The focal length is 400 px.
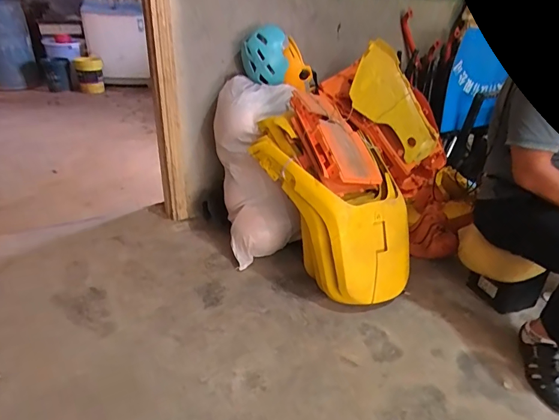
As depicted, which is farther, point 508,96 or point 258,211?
point 258,211

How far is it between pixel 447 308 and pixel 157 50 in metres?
2.04

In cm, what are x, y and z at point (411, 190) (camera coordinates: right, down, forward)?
(60.4, -8.9, 185.7)

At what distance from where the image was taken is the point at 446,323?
1.38 meters

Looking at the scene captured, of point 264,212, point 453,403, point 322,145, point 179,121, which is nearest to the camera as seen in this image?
point 453,403

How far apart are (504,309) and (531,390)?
0.35 meters

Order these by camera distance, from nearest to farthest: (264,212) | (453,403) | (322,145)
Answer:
(453,403) < (322,145) < (264,212)

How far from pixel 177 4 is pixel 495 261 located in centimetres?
183.7

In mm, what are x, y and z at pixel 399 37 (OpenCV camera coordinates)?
(642, -920, 2159)

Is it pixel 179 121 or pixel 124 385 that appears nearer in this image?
pixel 124 385

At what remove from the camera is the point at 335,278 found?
4.599 feet

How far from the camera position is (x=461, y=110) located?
2.17m

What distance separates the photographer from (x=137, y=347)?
123.3 cm

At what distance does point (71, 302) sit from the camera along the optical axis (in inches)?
56.57

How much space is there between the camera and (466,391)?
1.13m

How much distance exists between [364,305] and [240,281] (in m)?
0.49

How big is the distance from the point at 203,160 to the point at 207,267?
76.2 centimetres

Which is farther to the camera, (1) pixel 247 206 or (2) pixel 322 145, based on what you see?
(1) pixel 247 206

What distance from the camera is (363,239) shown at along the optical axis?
139.0 cm

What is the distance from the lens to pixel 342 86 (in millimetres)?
2024

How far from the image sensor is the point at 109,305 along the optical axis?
1403 mm

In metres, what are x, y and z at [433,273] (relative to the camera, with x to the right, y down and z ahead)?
(0.628, 0.260, 1.645)

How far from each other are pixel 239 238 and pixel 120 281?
49.6cm
